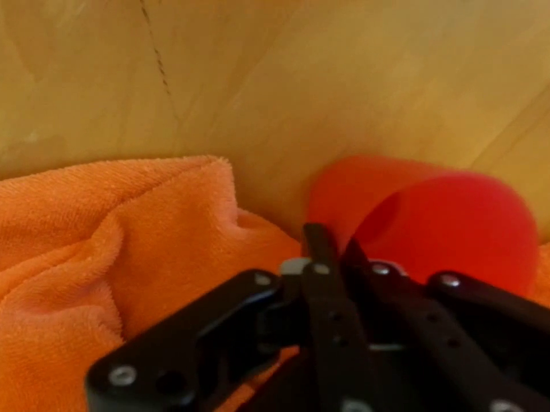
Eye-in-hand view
<question>Say which is more distant from the camera: pixel (255, 115) or pixel (368, 361).</question>
<answer>pixel (255, 115)</answer>
<question>what depth is pixel (462, 102) at</question>
<answer>about 222 mm</answer>
<question>Next, the distance between pixel (246, 185) and pixel (332, 118).</question>
<answer>about 56 mm</answer>
<question>Camera-to-pixel (332, 118) range?</question>
<answer>about 217 mm</answer>
<question>Report the depth value at pixel (246, 185).</question>
<answer>about 225 mm</answer>
<question>Estimate the camera's range to pixel (401, 248).</question>
<answer>about 214 mm</answer>
